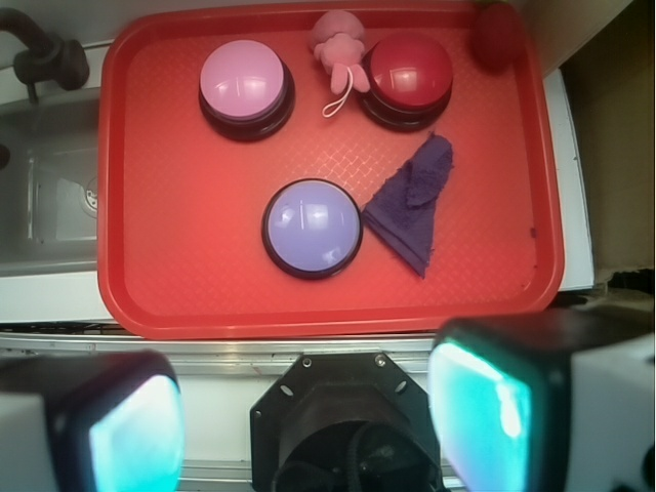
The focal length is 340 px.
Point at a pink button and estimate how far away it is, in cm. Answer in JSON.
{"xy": [243, 82], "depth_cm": 27.5}
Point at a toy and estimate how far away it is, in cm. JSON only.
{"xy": [339, 46], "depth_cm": 27.6}
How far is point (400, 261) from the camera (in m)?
0.299
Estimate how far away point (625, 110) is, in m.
0.278
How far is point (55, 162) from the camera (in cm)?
30.7
